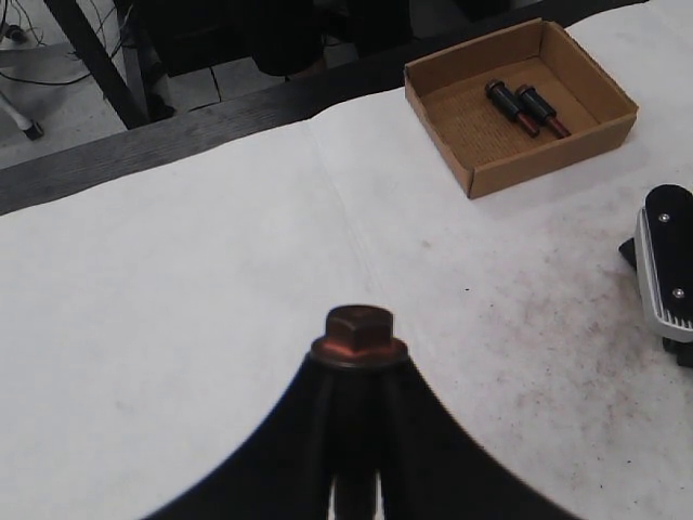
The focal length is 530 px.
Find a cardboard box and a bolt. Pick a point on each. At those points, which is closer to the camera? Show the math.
Cardboard box: at (541, 163), depth ≈ 46.4 cm
Bolt: at (357, 328), depth ≈ 10.6 cm
Comparison: 10.6 < 46.4
Closer to the camera: bolt
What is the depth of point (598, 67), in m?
0.495
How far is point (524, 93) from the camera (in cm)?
51.6
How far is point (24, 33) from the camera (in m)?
1.932
